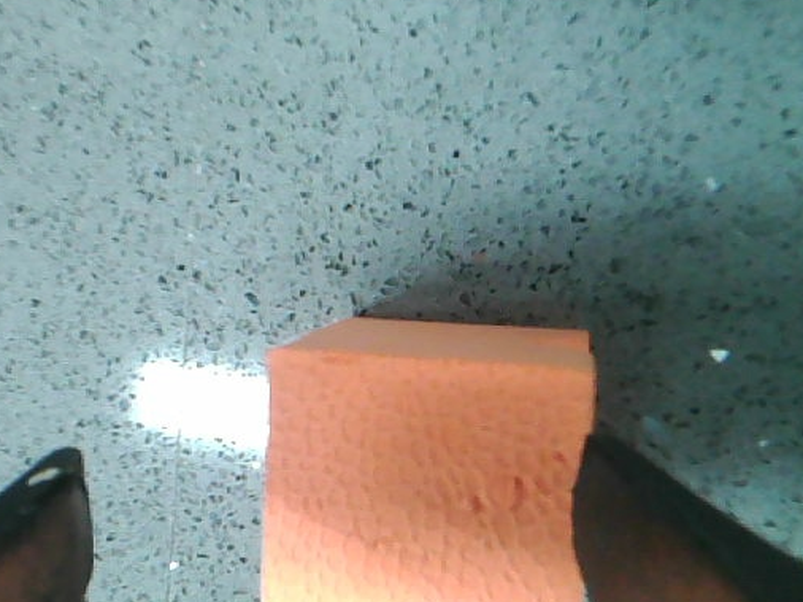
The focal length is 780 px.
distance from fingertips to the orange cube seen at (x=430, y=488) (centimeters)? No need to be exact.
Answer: 3 centimeters
